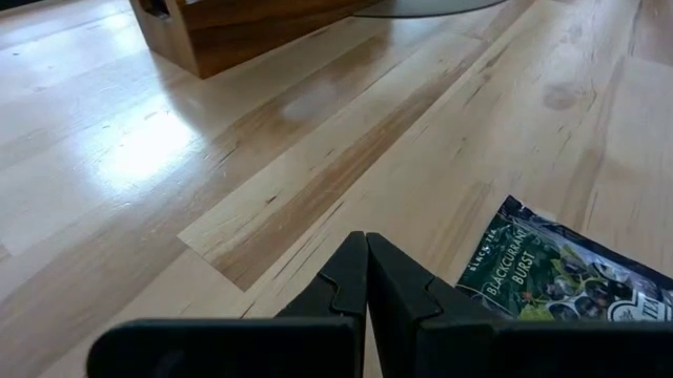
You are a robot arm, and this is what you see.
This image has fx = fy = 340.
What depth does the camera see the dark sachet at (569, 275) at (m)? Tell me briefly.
The depth of the dark sachet at (569, 275) is 0.133 m.
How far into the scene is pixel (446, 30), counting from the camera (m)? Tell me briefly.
Pixel (446, 30) has a depth from the camera of 0.298 m.
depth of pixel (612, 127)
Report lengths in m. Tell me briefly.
Pixel (612, 127) lies at roughly 0.205 m from the camera.
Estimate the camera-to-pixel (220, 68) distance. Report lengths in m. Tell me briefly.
Looking through the camera, pixel (220, 68) is about 0.248 m away.
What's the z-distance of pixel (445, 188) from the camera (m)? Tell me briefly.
The camera is separated from pixel (445, 188) by 0.170 m.
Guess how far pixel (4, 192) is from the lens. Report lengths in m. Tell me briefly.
In camera coordinates, pixel (4, 192) has a depth of 0.168 m.
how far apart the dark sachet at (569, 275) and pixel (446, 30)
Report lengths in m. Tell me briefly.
The straight-line distance between the dark sachet at (569, 275) and pixel (446, 30) is 0.241 m.
